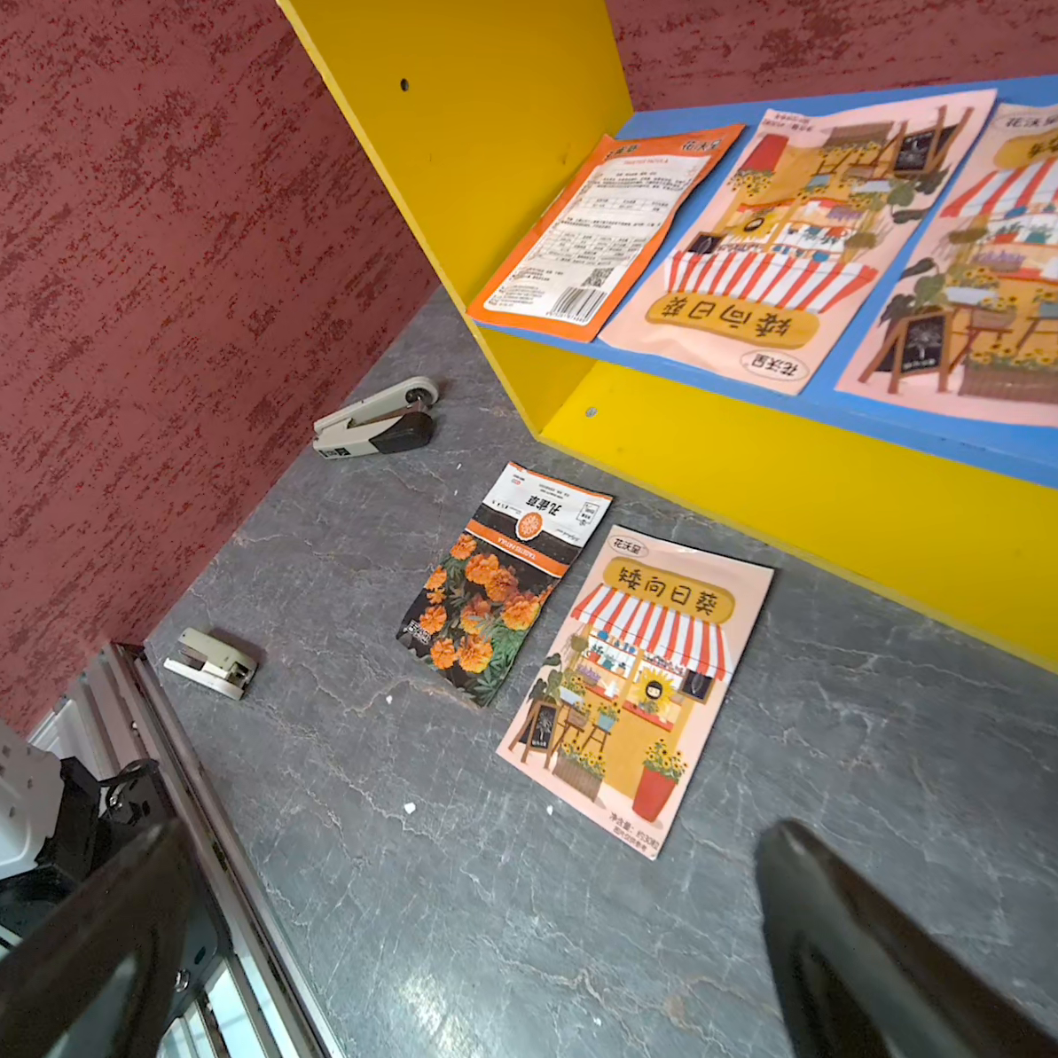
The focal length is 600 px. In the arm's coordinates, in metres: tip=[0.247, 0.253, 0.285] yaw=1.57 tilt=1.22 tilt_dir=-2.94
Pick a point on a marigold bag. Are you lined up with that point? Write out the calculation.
Marigold bag: pixel (497, 591)
Going straight down, the gripper lands at: (743, 996)
Error right in the picture ≈ -0.112 m
Error up in the picture ≈ 0.239 m
Picture right, in the arm's axes = (cos(yaw), sin(yaw)) = (cos(1.57), sin(1.57)) = (0.001, 1.000)
Picture up, in the arm's axes = (-sin(yaw), cos(yaw)) = (-1.000, 0.001)
Move = error right × picture right + error up × picture up = -0.112 × (0.001, 1.000) + 0.239 × (-1.000, 0.001) = (-0.239, -0.112) m
Goal = tip + move = (0.247, 0.253) + (-0.239, -0.112) = (0.008, 0.141) m
Distance to move = √((-0.239)² + (-0.112)²) = 0.264 m
Lined up (within 0.02 m)? 0.264 ≥ 0.02, so no
